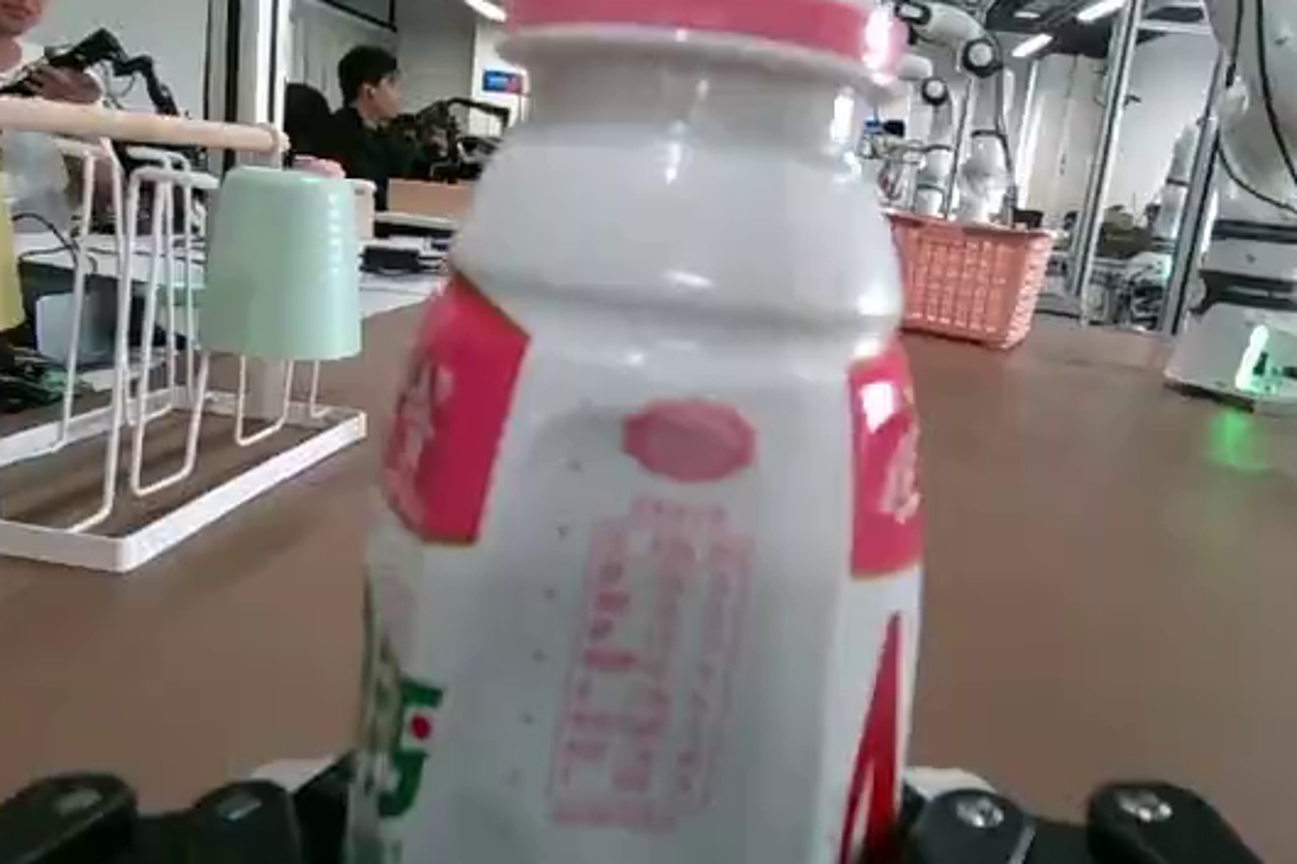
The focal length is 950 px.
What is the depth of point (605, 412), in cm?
8.2
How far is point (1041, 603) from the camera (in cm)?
45.6
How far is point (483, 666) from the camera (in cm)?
8.4
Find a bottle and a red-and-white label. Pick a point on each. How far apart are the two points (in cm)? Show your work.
Bottle: pixel (647, 547), depth ≈ 8.3 cm
Red-and-white label: pixel (468, 356), depth ≈ 8.5 cm
Difference in the image plane ≈ 2.3 cm
Depth difference = 8.5 - 8.3 = 0.2 cm
Distance = sqrt(difference in the image plane^2 + depth difference^2) = sqrt(2.3^2 + 0.2^2) = 2.3 cm
